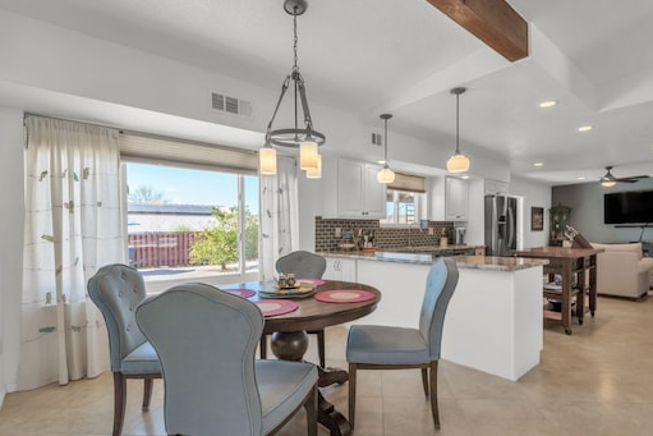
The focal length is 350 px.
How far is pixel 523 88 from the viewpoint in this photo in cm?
285

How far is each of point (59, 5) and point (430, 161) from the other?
13.0 ft

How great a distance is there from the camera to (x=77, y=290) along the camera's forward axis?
2.83m

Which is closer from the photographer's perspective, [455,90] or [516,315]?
[516,315]

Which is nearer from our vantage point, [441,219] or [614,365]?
[614,365]

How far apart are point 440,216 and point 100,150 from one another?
14.5 ft

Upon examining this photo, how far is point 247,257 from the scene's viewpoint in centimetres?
396

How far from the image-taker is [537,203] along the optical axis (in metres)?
8.25

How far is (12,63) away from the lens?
2.26 metres

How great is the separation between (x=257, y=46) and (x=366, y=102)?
4.44ft

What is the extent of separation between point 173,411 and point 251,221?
108 inches

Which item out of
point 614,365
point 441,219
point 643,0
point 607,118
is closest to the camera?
point 643,0

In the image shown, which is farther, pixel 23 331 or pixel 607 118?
pixel 607 118

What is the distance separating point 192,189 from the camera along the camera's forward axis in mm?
3679

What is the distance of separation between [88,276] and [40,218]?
21.2 inches

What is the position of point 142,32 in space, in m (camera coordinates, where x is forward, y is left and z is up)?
(2.47, 1.20, 1.22)

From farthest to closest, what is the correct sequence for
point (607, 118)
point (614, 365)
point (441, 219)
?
1. point (441, 219)
2. point (607, 118)
3. point (614, 365)

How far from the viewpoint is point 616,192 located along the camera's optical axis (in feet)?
25.6

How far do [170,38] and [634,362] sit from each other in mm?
4394

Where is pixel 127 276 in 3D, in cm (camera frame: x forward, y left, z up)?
(223, 122, -37)

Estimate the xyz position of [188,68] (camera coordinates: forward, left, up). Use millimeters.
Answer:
(2869, 1060, 1157)

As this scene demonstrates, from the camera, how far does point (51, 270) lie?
2.77 meters

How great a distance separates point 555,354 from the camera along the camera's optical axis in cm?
289
